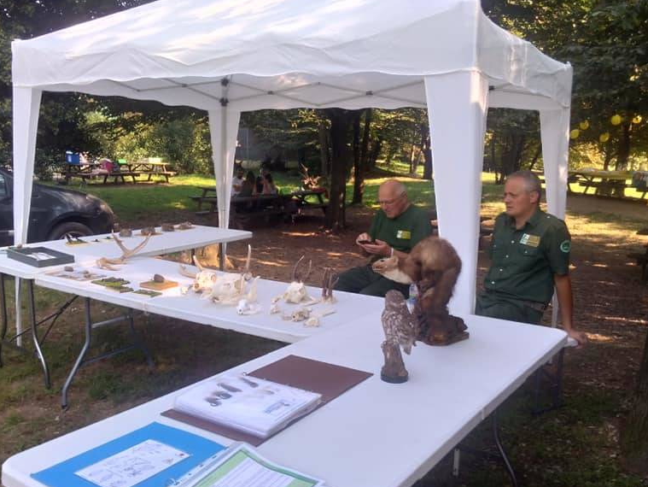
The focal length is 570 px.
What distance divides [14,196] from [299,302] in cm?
274

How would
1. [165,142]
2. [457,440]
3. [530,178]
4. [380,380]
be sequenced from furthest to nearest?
[165,142] > [530,178] > [380,380] > [457,440]

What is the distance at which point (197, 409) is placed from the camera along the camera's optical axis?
5.35 feet

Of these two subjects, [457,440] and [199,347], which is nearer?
[457,440]

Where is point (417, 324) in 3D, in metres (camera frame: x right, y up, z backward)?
(0.36, -0.31, -2.19)

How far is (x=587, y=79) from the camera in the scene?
240 inches

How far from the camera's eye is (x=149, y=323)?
5.23m

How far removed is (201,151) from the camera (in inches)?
1001

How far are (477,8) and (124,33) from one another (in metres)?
2.45

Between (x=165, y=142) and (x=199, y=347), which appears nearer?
(x=199, y=347)

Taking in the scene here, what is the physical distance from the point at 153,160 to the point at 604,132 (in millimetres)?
17855

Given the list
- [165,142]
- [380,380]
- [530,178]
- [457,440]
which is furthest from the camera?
[165,142]

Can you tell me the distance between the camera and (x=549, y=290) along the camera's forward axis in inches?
133

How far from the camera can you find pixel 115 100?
30.9 feet

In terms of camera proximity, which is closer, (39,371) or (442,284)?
(442,284)

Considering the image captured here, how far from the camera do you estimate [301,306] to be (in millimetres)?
3023

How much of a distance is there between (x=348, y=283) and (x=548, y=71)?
1973 millimetres

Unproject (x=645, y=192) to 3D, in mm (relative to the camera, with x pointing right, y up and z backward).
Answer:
(11620, 1832, -20723)

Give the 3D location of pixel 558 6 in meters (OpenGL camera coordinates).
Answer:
(3.44, 3.46, -8.46)

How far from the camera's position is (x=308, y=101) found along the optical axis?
5892 millimetres

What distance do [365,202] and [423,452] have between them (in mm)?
14124

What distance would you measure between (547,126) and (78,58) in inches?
135

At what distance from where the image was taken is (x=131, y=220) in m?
10.7
